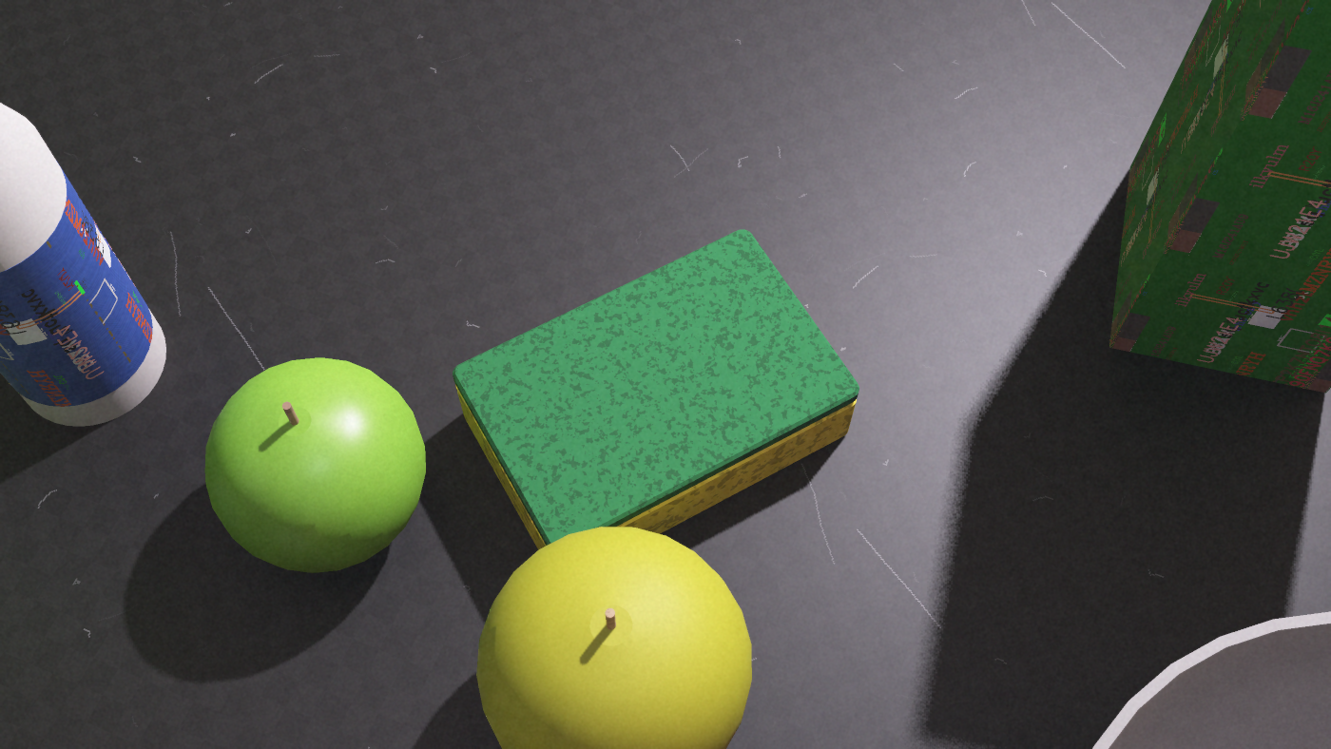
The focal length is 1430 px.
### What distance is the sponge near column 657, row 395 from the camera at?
44.6 cm

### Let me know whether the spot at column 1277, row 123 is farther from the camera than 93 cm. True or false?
false

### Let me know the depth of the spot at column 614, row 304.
46.1 cm

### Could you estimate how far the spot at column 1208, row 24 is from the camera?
44.4 cm

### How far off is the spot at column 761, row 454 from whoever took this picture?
44.6 cm

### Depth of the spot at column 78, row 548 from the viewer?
45.6 cm

